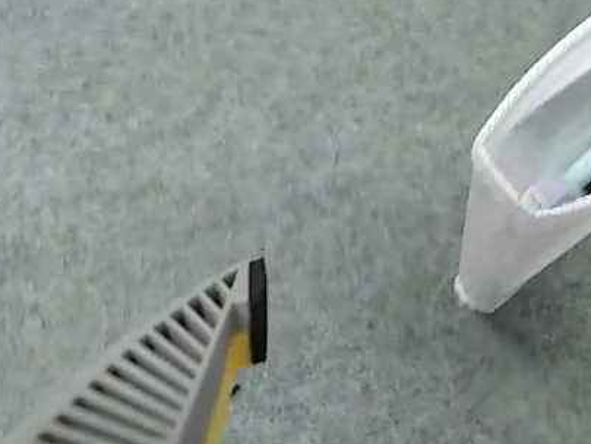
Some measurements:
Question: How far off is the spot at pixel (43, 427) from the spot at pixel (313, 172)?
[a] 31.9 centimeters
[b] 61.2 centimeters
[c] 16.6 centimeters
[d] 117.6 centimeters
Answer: a

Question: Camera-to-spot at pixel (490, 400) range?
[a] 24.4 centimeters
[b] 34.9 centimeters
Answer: b

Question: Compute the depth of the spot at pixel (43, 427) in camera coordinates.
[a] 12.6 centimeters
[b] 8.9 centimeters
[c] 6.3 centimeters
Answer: b

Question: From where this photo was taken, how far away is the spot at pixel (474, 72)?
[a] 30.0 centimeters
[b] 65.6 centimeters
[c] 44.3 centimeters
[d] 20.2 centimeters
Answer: c

